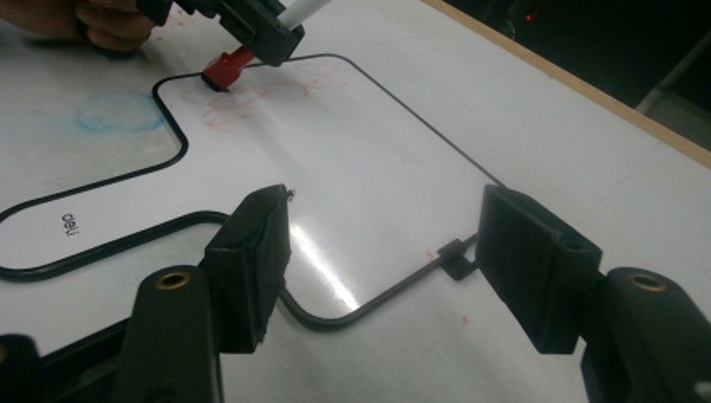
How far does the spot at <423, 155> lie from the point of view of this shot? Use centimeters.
approx. 24.4 centimeters

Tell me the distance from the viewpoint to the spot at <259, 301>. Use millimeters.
approx. 73 millimeters

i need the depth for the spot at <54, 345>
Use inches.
approx. 5.0 inches

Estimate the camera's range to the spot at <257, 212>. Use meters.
approx. 0.083 meters

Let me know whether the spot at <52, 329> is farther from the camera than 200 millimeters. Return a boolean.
false

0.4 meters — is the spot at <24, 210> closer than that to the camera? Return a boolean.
true

